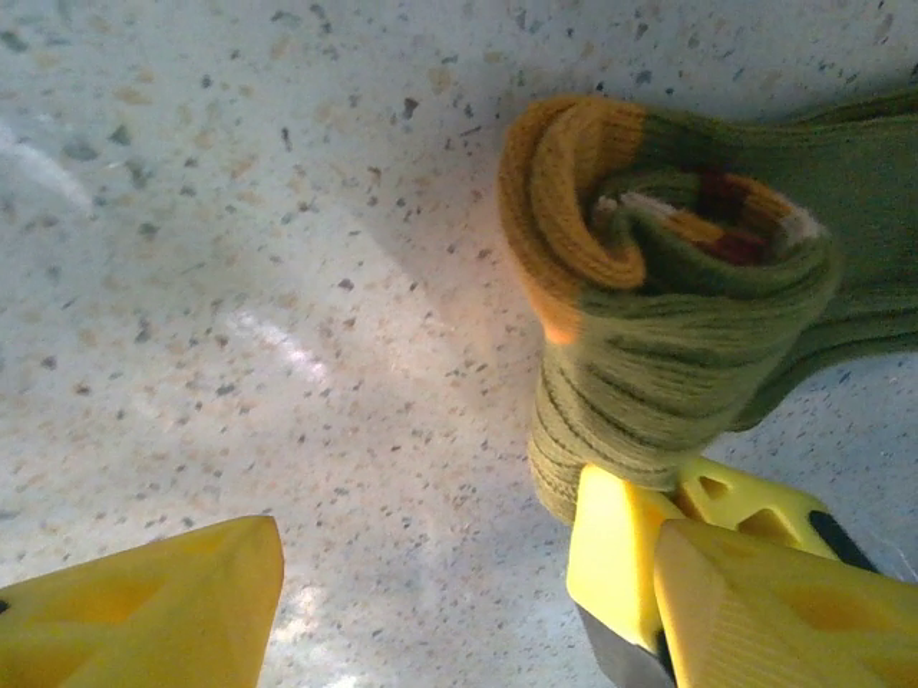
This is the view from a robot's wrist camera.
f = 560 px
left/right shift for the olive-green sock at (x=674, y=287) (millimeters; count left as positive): -34
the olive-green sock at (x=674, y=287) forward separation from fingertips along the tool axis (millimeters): 20
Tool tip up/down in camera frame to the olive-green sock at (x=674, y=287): up
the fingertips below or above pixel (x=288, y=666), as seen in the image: above
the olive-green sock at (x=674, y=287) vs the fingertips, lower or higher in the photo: higher
